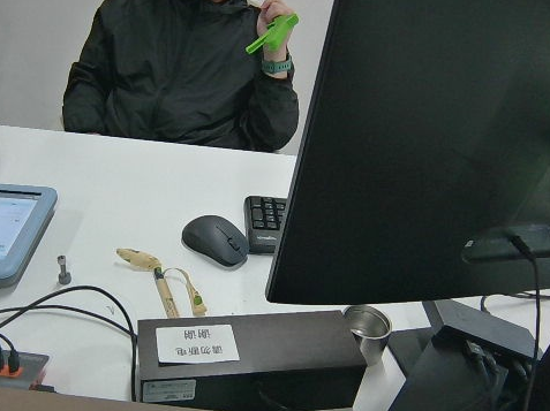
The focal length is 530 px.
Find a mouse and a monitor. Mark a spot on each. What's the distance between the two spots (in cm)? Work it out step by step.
Mouse: pixel (209, 234), depth ≈ 76.4 cm
Monitor: pixel (439, 152), depth ≈ 40.9 cm
Offset in the image plane ≈ 19.3 cm
Depth offset = 76.4 - 40.9 = 35.5 cm
Straight-line distance = sqrt(offset in the image plane^2 + depth offset^2) = sqrt(19.3^2 + 35.5^2) = 40.4 cm
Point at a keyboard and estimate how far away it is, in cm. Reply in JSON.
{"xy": [263, 211], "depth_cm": 84.4}
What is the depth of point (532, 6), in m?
0.35
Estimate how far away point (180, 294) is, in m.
0.70
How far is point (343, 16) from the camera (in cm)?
33.5
